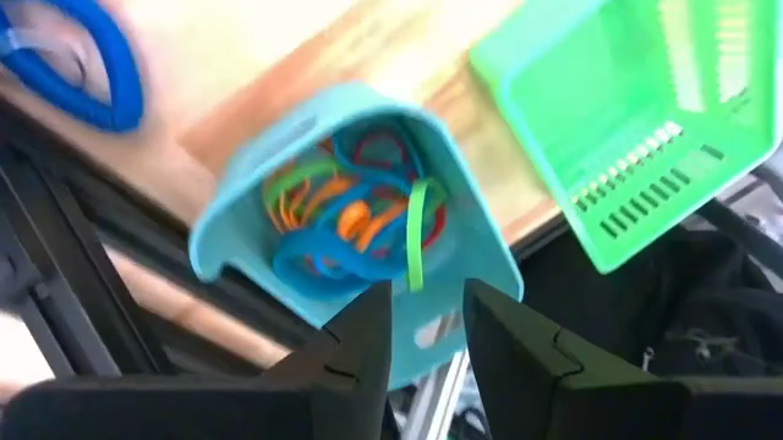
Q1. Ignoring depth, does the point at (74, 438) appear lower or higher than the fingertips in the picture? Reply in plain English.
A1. In the picture, the point at (74, 438) appears lower than the fingertips.

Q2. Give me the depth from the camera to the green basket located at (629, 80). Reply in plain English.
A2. 224 mm.

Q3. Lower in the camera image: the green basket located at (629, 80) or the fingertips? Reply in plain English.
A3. In the camera image, the fingertips appear lower than the green basket located at (629, 80).

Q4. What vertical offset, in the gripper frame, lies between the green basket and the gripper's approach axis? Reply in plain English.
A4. Just 56 mm up.

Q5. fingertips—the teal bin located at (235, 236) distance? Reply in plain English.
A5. Around 101 mm to the teal bin.

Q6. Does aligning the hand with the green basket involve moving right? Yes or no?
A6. Yes

